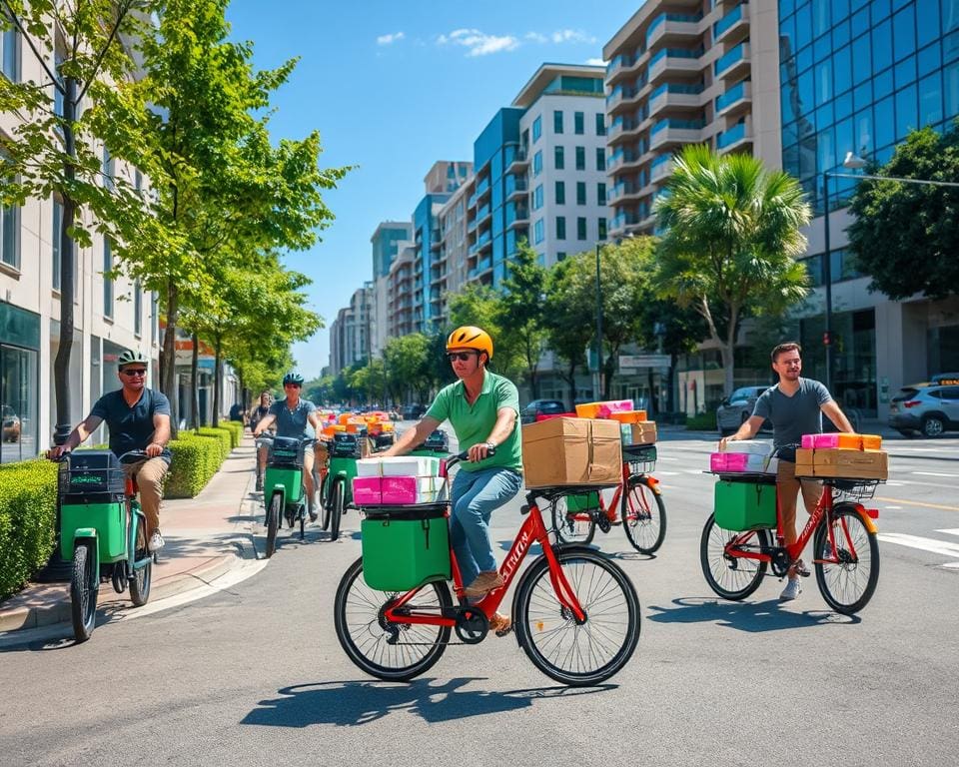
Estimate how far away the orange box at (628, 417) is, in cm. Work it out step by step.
Edge pixels: (610, 416), (647, 416)
True size ≈ 37.6 cm
Size in pixels = 647 - 610 = 37 px
Focal length ≈ 900 px
Depth = focal length · true size / size in pixels = 900 · 37.6 / 37 = 914.6 cm
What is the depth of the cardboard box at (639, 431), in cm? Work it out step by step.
Edge pixels: (621, 433), (657, 433)
True size ≈ 35.3 cm
Size in pixels = 657 - 621 = 36 px
Depth = focal length · true size / size in pixels = 900 · 35.3 / 36 = 882.5 cm
